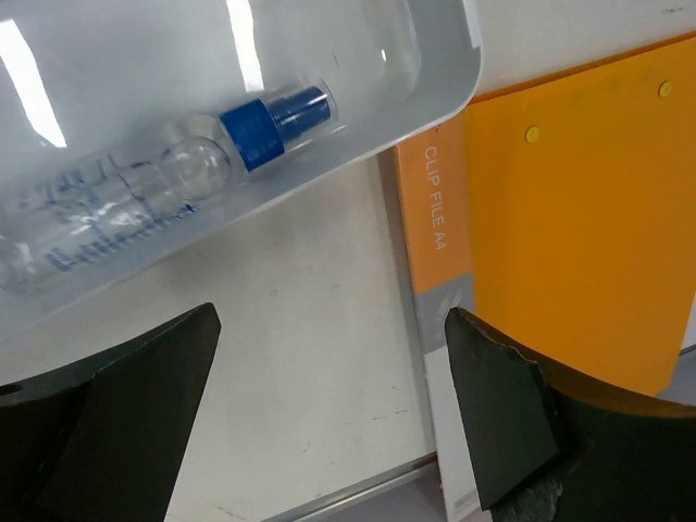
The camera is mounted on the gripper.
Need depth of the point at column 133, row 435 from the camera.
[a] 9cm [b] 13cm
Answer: [a] 9cm
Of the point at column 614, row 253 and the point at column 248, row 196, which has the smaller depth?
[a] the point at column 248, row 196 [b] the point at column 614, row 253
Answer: [a] the point at column 248, row 196
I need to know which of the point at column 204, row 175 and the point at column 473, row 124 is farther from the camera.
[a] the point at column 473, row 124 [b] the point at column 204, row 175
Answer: [a] the point at column 473, row 124
